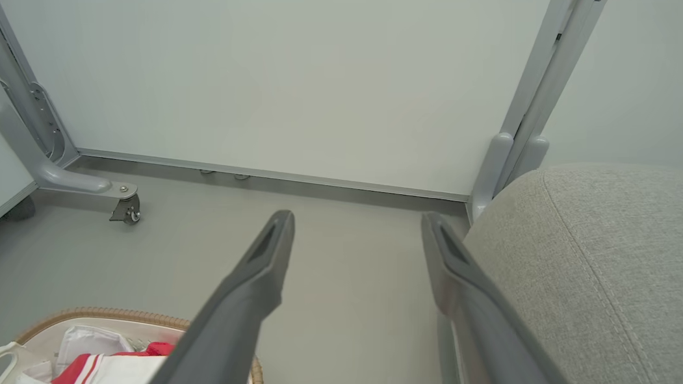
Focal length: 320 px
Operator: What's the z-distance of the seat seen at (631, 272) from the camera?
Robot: 228 mm
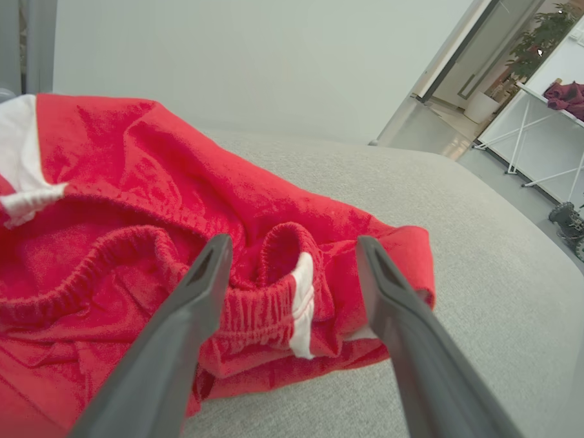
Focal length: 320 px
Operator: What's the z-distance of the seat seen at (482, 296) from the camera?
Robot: 401 mm
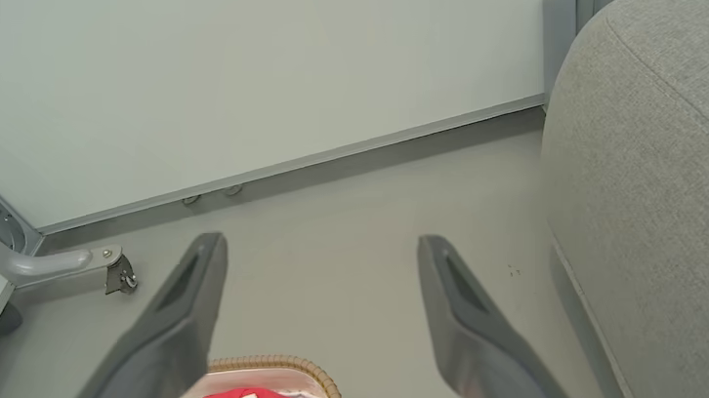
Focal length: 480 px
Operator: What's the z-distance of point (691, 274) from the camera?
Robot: 273 mm
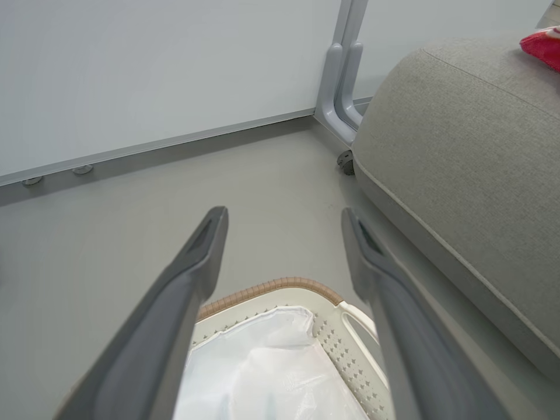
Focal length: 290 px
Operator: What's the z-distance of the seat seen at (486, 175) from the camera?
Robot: 358 mm
